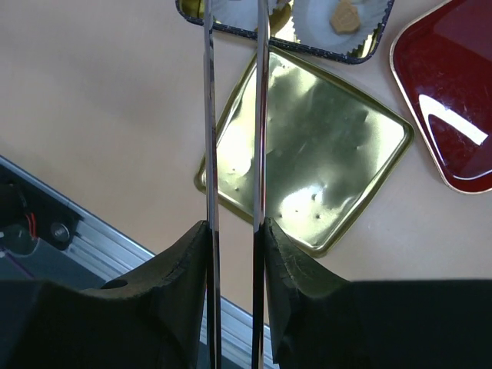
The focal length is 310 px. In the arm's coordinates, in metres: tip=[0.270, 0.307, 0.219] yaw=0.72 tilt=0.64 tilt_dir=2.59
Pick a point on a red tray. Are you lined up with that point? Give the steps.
Red tray: pixel (441, 53)
Spot straight below the gripper: (281, 158)
Error right in the image ≈ 0.141 m
Error up in the image ≈ 0.099 m
Image right, in the arm's axes = (cos(yaw), sin(yaw)) = (cos(0.72), sin(0.72)) = (0.752, 0.659)
Image up, in the arm's axes = (-sin(yaw), cos(yaw)) = (-0.659, 0.752)
Move = error right × image right + error up × image up = 0.141 × (0.752, 0.659) + 0.099 × (-0.659, 0.752) = (0.041, 0.167) m
New position = tip + move = (0.270, 0.307) + (0.041, 0.167) = (0.311, 0.474) m
Distance to move = √(0.041² + 0.167²) = 0.172 m
Lined up (within 0.02 m)? 0.172 ≥ 0.02, so no
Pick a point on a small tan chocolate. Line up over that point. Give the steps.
Small tan chocolate: pixel (346, 21)
Spot straight below the gripper: (281, 158)
Error right in the image ≈ 0.058 m
Error up in the image ≈ 0.125 m
Image right, in the arm's axes = (cos(yaw), sin(yaw)) = (cos(0.72), sin(0.72)) = (0.752, 0.659)
Image up, in the arm's axes = (-sin(yaw), cos(yaw)) = (-0.659, 0.752)
Move = error right × image right + error up × image up = 0.058 × (0.752, 0.659) + 0.125 × (-0.659, 0.752) = (-0.039, 0.132) m
New position = tip + move = (0.270, 0.307) + (-0.039, 0.132) = (0.231, 0.439) m
Distance to move = √((-0.039)² + 0.132²) = 0.138 m
Lined up already (within 0.02 m)? 0.138 ≥ 0.02, so no
